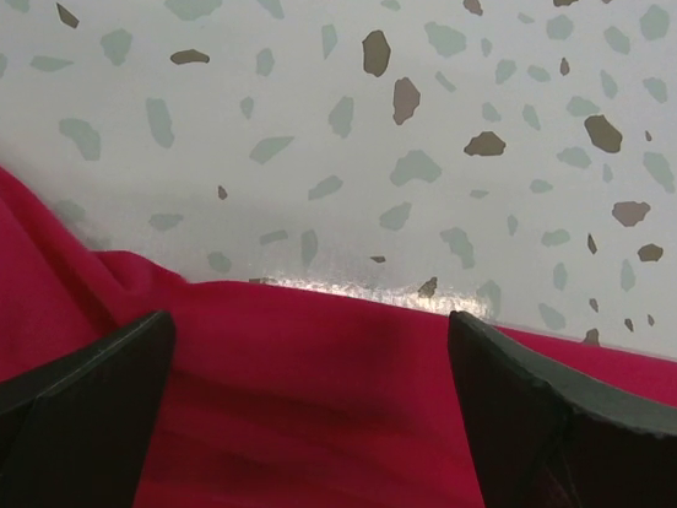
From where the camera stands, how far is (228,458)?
0.159 metres

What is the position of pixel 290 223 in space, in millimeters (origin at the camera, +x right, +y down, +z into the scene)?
(-18, -11, 181)

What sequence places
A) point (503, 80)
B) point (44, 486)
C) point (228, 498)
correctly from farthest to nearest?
1. point (503, 80)
2. point (228, 498)
3. point (44, 486)

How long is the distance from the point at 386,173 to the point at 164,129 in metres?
0.086

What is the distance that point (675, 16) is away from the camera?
9.30 inches

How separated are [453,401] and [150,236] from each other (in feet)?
0.413

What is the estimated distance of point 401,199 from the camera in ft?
0.631

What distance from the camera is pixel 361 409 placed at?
6.66 inches

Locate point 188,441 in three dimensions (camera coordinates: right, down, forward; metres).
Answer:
(-0.049, 0.061, 0.157)

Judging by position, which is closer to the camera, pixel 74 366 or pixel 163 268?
pixel 74 366

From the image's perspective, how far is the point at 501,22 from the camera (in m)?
0.212

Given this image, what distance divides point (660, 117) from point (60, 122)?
26.1 cm

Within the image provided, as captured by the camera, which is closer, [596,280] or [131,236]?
[131,236]

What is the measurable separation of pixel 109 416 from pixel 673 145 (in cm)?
25.9

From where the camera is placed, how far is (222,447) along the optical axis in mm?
159

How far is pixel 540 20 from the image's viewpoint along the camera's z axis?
21.8 cm

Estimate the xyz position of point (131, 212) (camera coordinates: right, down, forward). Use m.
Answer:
(-0.074, -0.015, 0.169)

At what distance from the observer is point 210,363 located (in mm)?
157

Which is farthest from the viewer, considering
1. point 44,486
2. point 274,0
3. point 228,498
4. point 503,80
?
point 503,80

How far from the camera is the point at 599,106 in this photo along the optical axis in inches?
8.65

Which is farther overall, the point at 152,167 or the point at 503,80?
the point at 503,80

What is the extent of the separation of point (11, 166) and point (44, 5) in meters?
0.061

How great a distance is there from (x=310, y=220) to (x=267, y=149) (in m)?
0.032
